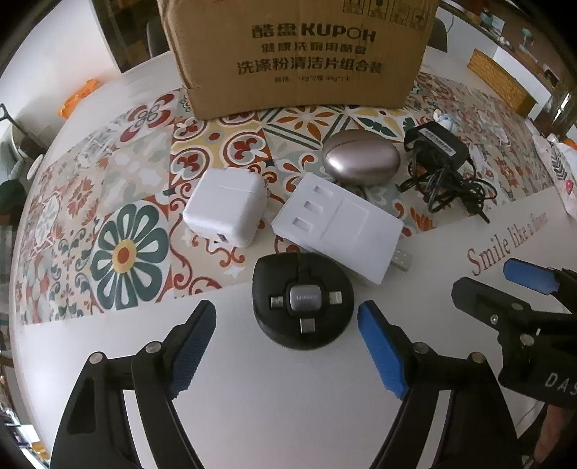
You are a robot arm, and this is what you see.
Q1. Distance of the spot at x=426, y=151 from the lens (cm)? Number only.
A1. 15.0

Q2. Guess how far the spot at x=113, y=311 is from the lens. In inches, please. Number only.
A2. 5.1

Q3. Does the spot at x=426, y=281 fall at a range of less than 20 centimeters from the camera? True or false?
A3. true

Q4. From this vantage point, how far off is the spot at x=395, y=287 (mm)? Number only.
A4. 135

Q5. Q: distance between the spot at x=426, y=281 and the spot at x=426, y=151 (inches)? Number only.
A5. 4.3

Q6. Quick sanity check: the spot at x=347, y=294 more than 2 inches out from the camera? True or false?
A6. true

